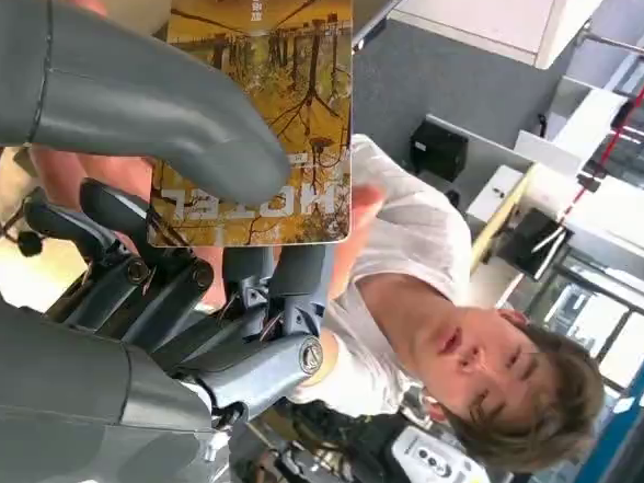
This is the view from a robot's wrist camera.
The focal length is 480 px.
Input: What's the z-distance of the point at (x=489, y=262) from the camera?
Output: roughly 2.92 meters
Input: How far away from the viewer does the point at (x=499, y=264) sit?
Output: roughly 2.89 meters
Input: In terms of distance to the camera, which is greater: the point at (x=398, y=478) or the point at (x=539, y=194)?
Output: the point at (x=539, y=194)
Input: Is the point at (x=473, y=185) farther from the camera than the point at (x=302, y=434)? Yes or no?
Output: yes
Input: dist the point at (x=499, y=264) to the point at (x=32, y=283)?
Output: roughly 2.77 meters
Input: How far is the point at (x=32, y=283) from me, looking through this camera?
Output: roughly 0.46 meters
